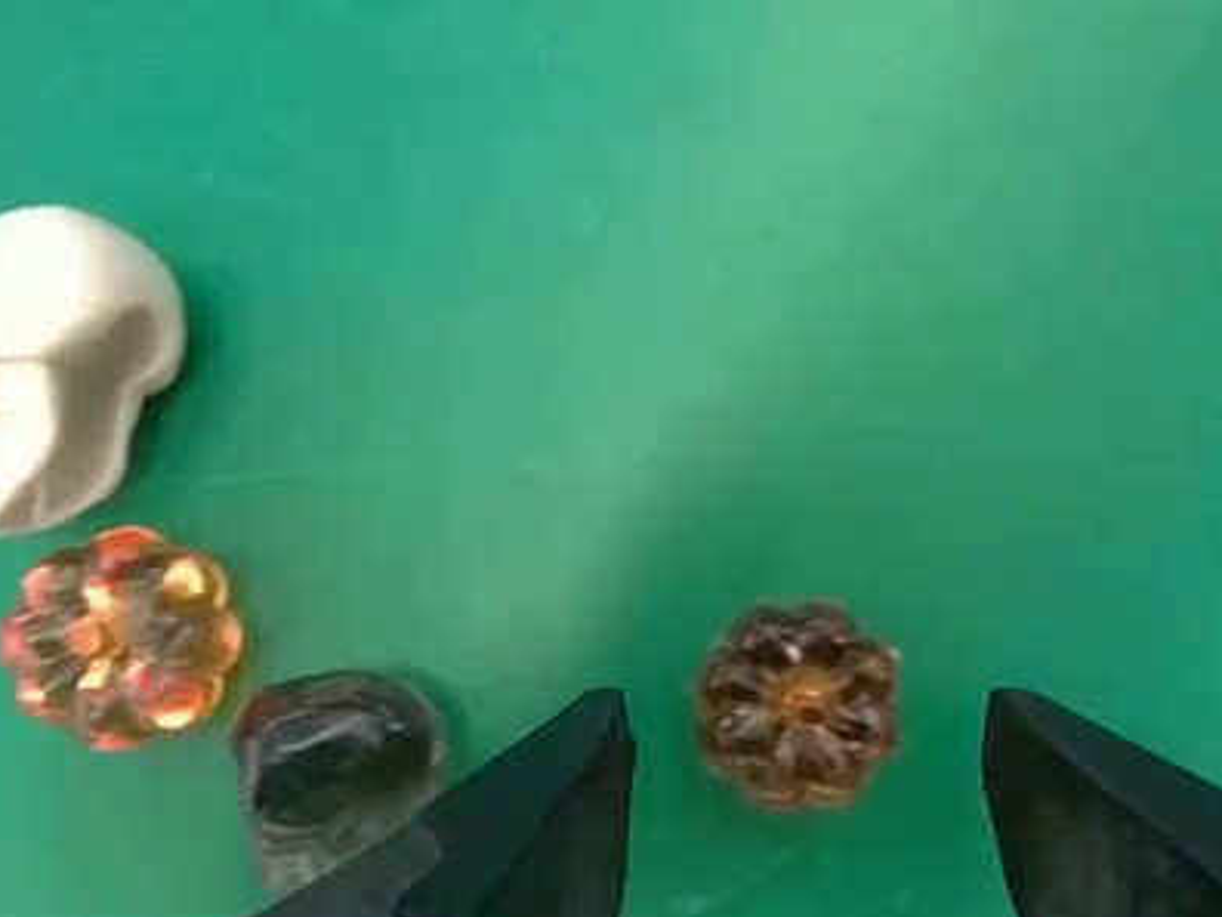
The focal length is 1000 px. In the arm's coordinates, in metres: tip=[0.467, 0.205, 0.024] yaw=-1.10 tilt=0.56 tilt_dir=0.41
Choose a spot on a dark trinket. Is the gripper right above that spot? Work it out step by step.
Dark trinket: at (340, 757)
Going straight down, the gripper lands at: (808, 740)
Offset right in the picture ~ -0.049 m
Offset up in the picture ~ -0.002 m
Picture right, in the arm's axes = (cos(yaw), sin(yaw)) = (cos(-1.10), sin(-1.10)) = (0.454, -0.891)
Picture up, in the arm's axes = (-sin(yaw), cos(yaw)) = (0.891, 0.454)
Move = offset right * picture right + offset up * picture up = -0.049 * (0.454, -0.891) + (-0.002) * (0.891, 0.454) = (-0.024, 0.043) m
New position = tip + move = (0.467, 0.205) + (-0.024, 0.043) = (0.443, 0.248) m
Length of the move = sqrt((-0.024)**2 + 0.043**2) = 0.049 m
Lined up (within 0.02 m)? 0.049 >= 0.02, so no
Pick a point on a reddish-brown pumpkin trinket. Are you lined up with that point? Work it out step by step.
Reddish-brown pumpkin trinket: at (800, 702)
Going straight down, the gripper lands at: (808, 740)
Offset right in the picture ~ -0.001 m
Offset up in the picture ~ 0.004 m
Picture right, in the arm's axes = (cos(yaw), sin(yaw)) = (cos(-1.10), sin(-1.10)) = (0.454, -0.891)
Picture up, in the arm's axes = (-sin(yaw), cos(yaw)) = (0.891, 0.454)
Move = offset right * picture right + offset up * picture up = -0.001 * (0.454, -0.891) + 0.004 * (0.891, 0.454) = (0.003, 0.003) m
New position = tip + move = (0.467, 0.205) + (0.003, 0.003) = (0.470, 0.208) m
Length of the move = sqrt(0.003**2 + 0.003**2) = 0.004 m
Lined up (within 0.02 m)? 0.004 < 0.02, so yes
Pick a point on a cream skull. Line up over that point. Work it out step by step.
Cream skull: at (54, 356)
Going straight down, the gripper lands at: (808, 740)
Offset right in the picture ~ -0.075 m
Offset up in the picture ~ 0.036 m
Picture right, in the arm's axes = (cos(yaw), sin(yaw)) = (cos(-1.10), sin(-1.10)) = (0.454, -0.891)
Picture up, in the arm's axes = (-sin(yaw), cos(yaw)) = (0.891, 0.454)
Move = offset right * picture right + offset up * picture up = -0.075 * (0.454, -0.891) + 0.036 * (0.891, 0.454) = (-0.002, 0.083) m
New position = tip + move = (0.467, 0.205) + (-0.002, 0.083) = (0.465, 0.288) m
Length of the move = sqrt((-0.002)**2 + 0.083**2) = 0.083 m
Lined up before the move (within 0.02 m)? 0.083 >= 0.02, so no
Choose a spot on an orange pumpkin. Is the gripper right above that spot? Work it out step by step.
Orange pumpkin: at (124, 631)
Going straight down, the gripper lands at: (808, 740)
Offset right in the picture ~ -0.072 m
Offset up in the picture ~ 0.011 m
Picture right, in the arm's axes = (cos(yaw), sin(yaw)) = (cos(-1.10), sin(-1.10)) = (0.454, -0.891)
Picture up, in the arm's axes = (-sin(yaw), cos(yaw)) = (0.891, 0.454)
Move = offset right * picture right + offset up * picture up = -0.072 * (0.454, -0.891) + 0.011 * (0.891, 0.454) = (-0.023, 0.069) m
New position = tip + move = (0.467, 0.205) + (-0.023, 0.069) = (0.444, 0.274) m
Length of the move = sqrt((-0.023)**2 + 0.069**2) = 0.073 m
Lined up (within 0.02 m)? 0.073 >= 0.02, so no
